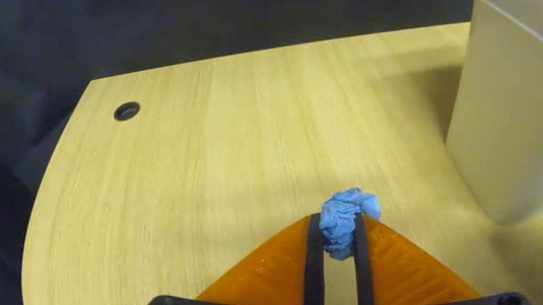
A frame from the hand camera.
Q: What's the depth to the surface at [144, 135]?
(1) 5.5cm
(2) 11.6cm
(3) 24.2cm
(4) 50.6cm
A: 4
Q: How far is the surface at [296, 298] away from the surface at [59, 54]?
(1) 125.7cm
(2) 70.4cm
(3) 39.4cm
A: 2
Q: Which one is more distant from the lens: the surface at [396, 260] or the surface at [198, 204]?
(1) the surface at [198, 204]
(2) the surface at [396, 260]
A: 1
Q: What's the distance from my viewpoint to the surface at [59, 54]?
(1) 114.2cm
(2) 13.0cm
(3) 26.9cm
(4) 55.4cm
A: 4
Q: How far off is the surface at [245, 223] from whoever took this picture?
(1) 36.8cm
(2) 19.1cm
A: 1
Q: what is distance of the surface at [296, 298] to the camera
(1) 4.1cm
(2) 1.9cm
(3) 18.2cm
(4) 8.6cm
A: 4
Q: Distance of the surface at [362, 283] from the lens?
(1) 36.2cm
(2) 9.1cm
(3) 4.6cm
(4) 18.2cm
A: 2
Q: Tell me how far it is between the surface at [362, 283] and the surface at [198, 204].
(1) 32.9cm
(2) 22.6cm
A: 1
